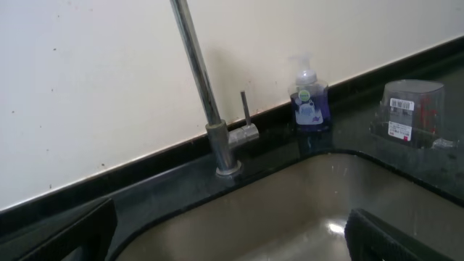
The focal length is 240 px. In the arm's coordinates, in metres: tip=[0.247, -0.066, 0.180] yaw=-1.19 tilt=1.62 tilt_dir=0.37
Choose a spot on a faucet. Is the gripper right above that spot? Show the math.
Faucet: at (203, 86)
Spot straight below the gripper: below the picture
Offset right in the picture ≈ -0.059 m
Offset up in the picture ≈ 0.319 m
Picture right, in the arm's axes = (cos(yaw), sin(yaw)) = (cos(-1.19), sin(-1.19)) = (0.372, -0.928)
Picture up, in the arm's axes = (-sin(yaw), cos(yaw)) = (0.928, 0.372)
Move = offset right · picture right + offset up · picture up = -0.059 · (0.372, -0.928) + 0.319 · (0.928, 0.372) = (0.274, 0.173) m
Target = tip + move = (0.247, -0.066) + (0.274, 0.173) = (0.521, 0.107) m
Length of the move = √(0.274² + 0.173²) = 0.324 m
Lined up (within 0.02 m)? 0.324 ≥ 0.02, so no
